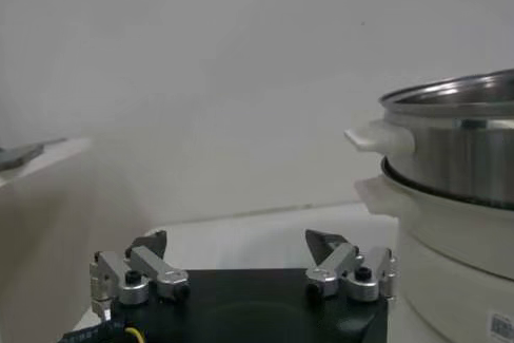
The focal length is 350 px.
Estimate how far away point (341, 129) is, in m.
0.65
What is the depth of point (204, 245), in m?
0.61
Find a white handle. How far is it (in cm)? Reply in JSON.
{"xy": [380, 137], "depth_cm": 30.5}
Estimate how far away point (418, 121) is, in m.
0.28
